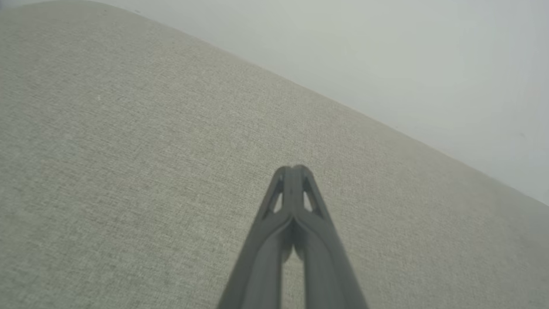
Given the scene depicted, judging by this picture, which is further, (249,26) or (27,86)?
(249,26)

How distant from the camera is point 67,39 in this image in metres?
0.335

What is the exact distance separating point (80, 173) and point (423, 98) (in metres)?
0.647

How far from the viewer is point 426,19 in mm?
536

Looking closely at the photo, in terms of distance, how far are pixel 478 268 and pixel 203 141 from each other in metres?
0.314

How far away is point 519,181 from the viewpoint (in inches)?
27.38

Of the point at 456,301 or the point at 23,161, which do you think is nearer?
the point at 23,161

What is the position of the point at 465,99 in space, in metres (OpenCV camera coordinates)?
(0.435, -0.126, 0.608)

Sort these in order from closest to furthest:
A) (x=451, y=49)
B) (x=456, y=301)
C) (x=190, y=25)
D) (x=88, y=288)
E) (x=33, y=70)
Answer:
(x=88, y=288) < (x=456, y=301) < (x=33, y=70) < (x=451, y=49) < (x=190, y=25)

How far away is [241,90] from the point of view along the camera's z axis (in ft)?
1.237

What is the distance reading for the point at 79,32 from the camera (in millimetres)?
355

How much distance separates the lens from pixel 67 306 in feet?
0.524

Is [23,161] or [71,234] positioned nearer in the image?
[71,234]

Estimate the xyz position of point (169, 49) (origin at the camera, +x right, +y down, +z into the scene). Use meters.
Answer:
(-0.140, -0.142, 0.399)

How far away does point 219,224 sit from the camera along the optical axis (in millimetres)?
220

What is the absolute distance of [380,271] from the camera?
0.782ft

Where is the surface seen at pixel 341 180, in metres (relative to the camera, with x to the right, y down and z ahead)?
(0.072, 0.028, 0.304)

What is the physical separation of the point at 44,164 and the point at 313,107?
1.030ft

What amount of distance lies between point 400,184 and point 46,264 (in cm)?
33.7

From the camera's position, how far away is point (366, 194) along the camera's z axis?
30.3 cm

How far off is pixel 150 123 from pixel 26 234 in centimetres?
12.6

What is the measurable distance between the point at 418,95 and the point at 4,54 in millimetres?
679

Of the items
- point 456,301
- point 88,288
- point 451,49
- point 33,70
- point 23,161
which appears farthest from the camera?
point 451,49
